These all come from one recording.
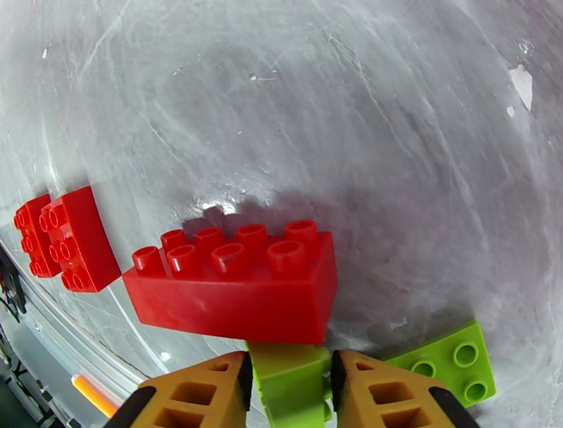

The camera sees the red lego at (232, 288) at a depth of 2.7in.
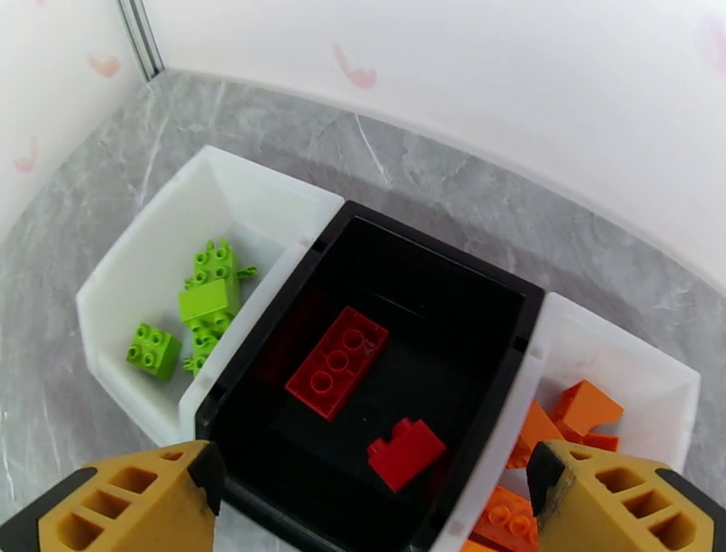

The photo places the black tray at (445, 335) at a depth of 9.8in.
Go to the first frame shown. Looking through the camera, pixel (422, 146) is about 3.0in away.
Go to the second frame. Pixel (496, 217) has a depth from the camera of 11.9in.
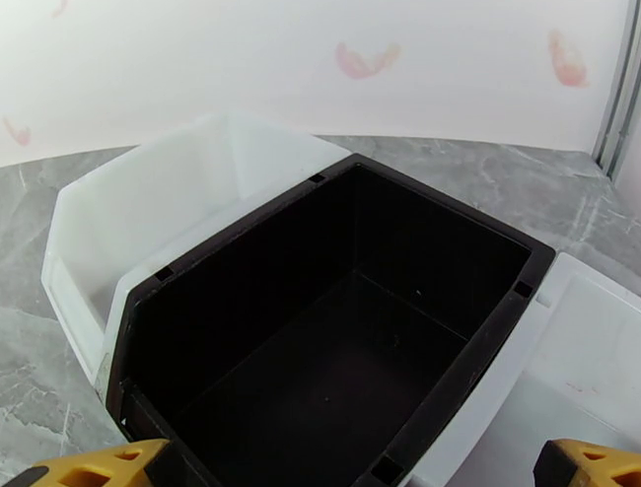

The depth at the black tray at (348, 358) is 8.5in.
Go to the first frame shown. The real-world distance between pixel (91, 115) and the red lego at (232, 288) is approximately 4.2in.
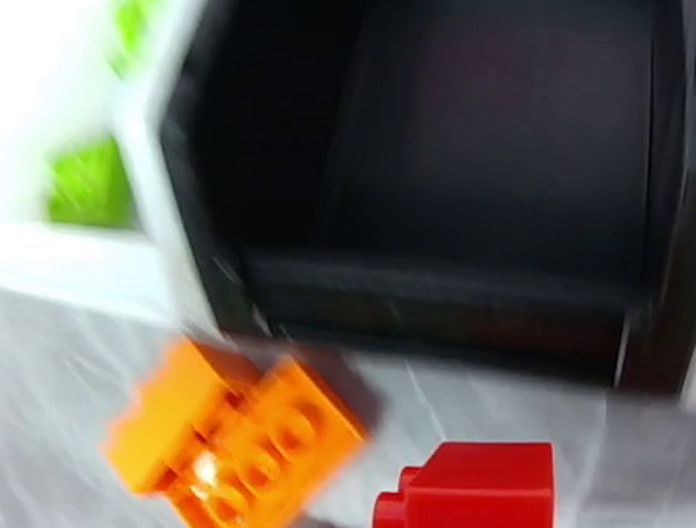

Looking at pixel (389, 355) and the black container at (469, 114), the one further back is the black container at (469, 114).
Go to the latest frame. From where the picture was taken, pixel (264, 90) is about 6.4in away.
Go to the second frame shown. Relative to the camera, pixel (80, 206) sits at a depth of 13.0in.
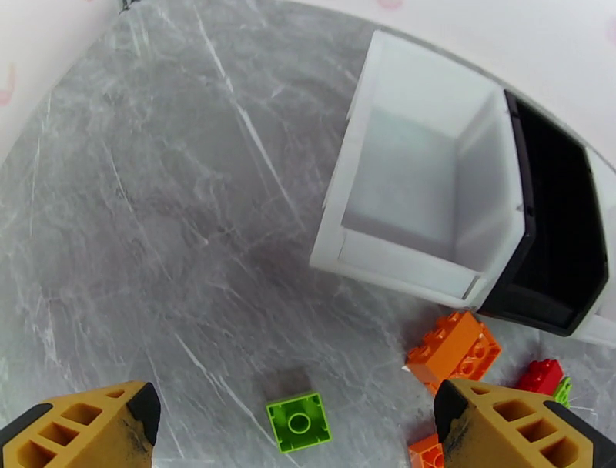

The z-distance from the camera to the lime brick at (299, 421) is 6.7in.
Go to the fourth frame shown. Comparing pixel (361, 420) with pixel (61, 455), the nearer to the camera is pixel (361, 420).
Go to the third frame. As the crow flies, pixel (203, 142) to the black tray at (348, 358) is 7.0in.
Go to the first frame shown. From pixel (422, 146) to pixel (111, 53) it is 5.0in.
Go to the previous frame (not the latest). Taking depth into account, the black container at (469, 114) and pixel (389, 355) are 3.3in apart.
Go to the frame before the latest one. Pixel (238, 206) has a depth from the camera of 6.2in.
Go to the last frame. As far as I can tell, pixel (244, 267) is 8.5in from the camera.
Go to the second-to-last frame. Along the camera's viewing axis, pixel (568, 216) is 6.9in out.
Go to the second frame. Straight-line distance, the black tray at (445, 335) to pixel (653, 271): 8.5in.
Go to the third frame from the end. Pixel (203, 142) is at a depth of 11.0in.
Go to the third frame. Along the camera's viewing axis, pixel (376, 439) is 7.1in out.
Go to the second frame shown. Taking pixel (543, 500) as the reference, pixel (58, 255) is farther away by 8.6in.
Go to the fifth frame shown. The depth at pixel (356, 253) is 7.3in.
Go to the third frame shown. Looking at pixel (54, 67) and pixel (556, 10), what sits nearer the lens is pixel (556, 10).
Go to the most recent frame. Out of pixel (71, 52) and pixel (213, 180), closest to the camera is pixel (213, 180).
